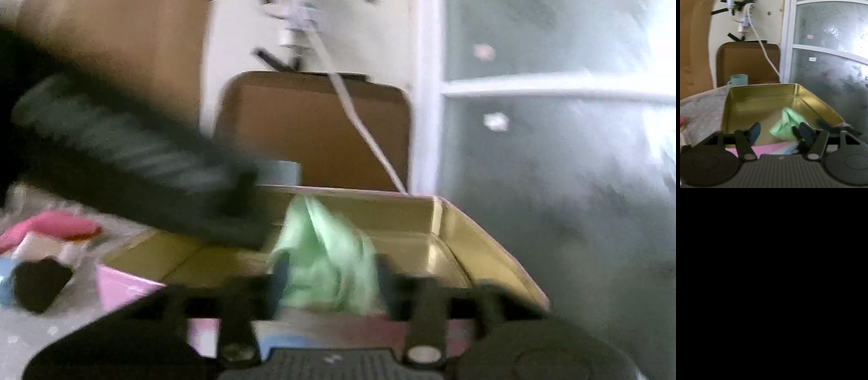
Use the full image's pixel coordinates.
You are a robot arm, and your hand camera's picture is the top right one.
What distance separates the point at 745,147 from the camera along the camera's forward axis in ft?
0.227

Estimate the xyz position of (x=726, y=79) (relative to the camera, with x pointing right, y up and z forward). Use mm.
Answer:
(-214, 65, 452)

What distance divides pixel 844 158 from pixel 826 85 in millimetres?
461

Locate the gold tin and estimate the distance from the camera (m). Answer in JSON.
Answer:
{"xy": [763, 92], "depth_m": 0.454}

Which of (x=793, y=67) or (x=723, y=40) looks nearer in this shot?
(x=723, y=40)

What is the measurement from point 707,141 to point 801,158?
0.240 feet

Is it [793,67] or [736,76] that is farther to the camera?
[793,67]

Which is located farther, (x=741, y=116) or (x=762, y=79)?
(x=762, y=79)

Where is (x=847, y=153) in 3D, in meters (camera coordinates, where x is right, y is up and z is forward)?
(0.047, -0.038, 0.049)

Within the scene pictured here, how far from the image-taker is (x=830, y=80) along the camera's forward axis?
0.434 metres

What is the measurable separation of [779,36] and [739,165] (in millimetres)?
645

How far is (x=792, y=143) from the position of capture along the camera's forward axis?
17.9cm

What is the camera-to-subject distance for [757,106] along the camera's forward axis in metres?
0.409

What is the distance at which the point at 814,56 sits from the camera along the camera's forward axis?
0.468 m

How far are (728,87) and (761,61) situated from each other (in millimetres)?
211

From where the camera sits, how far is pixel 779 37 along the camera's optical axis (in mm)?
573

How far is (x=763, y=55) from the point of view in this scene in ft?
1.715

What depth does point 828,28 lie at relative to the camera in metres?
0.371
